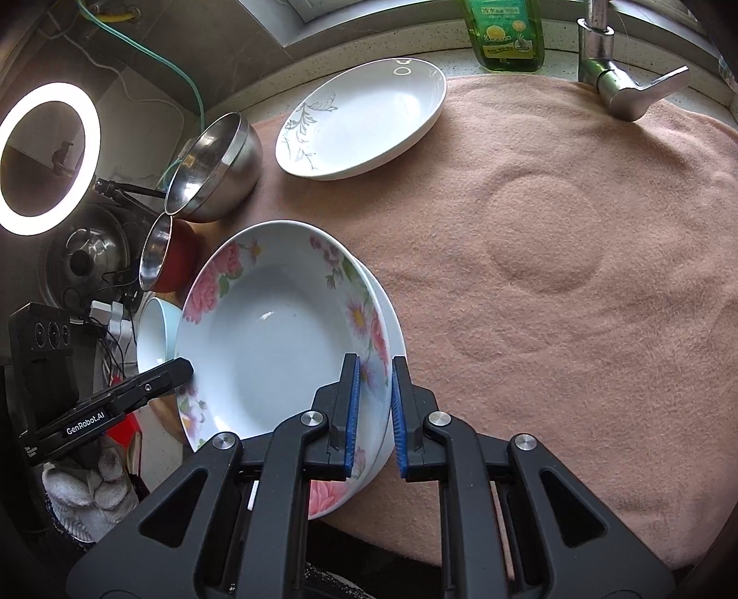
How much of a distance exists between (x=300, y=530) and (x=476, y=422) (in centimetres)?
13.6

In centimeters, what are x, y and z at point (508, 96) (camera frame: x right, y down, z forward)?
(12.6, -17.8, 19.2)

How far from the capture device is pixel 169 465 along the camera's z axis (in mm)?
308

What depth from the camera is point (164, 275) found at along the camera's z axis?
0.896ft

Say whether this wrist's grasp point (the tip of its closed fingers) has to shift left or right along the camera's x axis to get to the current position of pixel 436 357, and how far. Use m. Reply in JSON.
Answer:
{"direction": "right", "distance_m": 0.039}

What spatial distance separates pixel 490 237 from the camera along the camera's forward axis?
0.172 meters

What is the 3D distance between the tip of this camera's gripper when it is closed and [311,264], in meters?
0.067

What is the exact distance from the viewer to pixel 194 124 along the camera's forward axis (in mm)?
531

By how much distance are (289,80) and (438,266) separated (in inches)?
18.75

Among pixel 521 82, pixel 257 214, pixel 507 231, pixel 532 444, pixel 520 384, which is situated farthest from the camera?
pixel 257 214

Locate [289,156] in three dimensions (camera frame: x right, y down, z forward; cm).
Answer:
(-8.2, -13.5, 25.5)

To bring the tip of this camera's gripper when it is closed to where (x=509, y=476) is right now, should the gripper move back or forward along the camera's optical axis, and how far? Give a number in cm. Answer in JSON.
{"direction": "back", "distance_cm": 7.1}

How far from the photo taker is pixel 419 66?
0.214 m

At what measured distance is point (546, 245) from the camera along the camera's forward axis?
154mm

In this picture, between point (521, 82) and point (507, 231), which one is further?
point (521, 82)

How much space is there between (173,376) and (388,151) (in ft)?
0.733

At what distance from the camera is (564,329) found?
5.49 inches

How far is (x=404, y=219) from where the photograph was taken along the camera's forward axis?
0.656ft

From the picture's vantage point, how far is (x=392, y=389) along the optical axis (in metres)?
0.102

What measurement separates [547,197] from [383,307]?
0.457 ft

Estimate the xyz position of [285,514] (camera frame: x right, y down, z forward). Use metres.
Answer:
(-0.017, 0.044, 0.041)

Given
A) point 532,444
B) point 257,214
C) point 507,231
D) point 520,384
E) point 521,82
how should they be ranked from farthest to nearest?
point 257,214
point 521,82
point 507,231
point 520,384
point 532,444

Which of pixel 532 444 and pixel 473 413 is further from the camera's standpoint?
pixel 473 413

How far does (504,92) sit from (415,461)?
28.8cm

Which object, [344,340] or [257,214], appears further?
[257,214]

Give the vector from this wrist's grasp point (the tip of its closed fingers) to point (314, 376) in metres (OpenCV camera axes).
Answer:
(-0.033, 0.012, 0.024)

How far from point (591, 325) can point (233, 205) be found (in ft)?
1.110
